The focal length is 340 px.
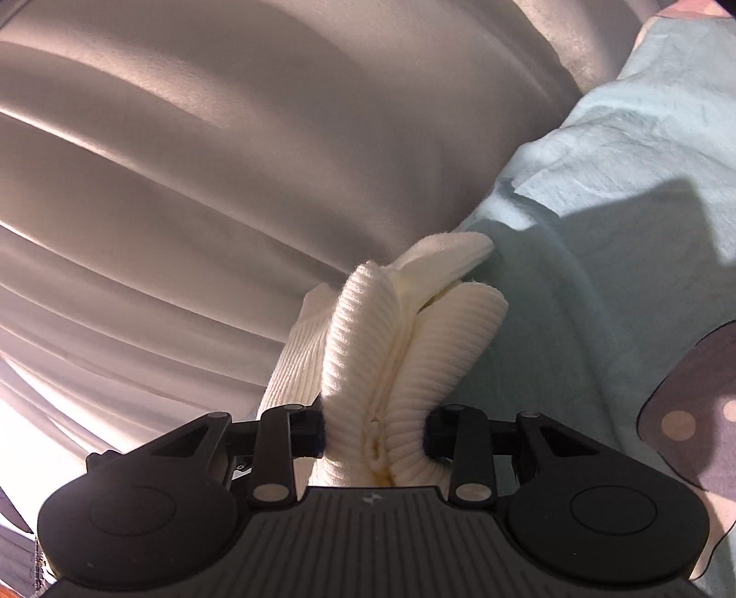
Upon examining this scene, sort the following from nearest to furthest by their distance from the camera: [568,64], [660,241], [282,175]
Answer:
1. [660,241]
2. [568,64]
3. [282,175]

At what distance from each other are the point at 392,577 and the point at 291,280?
1.496 feet

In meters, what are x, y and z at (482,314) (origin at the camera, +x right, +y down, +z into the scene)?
(0.040, 0.003, 0.117)

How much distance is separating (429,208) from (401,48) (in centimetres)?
19.2

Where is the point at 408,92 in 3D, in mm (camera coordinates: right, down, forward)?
(37, -207, 285)

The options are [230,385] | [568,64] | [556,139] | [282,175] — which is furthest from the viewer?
[230,385]

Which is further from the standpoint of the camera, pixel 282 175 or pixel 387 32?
pixel 282 175

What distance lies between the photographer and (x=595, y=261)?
0.424ft

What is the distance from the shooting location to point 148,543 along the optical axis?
36 millimetres

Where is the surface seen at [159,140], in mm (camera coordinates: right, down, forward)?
(-237, -188, 303)

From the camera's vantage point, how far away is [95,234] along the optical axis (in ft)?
1.181

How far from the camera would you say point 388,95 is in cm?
28.8

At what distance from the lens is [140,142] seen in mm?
298

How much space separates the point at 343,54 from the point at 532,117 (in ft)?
0.656

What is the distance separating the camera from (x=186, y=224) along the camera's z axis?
389 millimetres

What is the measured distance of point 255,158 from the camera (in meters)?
0.338

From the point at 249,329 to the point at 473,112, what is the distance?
42.2 cm

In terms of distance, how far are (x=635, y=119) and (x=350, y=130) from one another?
267mm

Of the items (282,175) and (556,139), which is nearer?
(556,139)

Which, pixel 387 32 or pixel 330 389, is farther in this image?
pixel 387 32

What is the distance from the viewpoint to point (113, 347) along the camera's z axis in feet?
1.851

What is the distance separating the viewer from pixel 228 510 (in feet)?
0.158

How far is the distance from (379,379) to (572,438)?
0.062 metres
